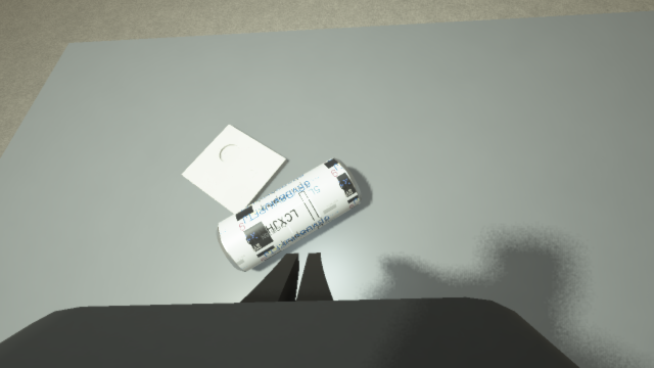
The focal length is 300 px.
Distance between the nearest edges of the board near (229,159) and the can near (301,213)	13 mm
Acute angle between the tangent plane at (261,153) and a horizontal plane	0 degrees
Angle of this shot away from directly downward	26 degrees
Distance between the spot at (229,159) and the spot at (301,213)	137 mm
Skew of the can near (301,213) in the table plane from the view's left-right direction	30 degrees
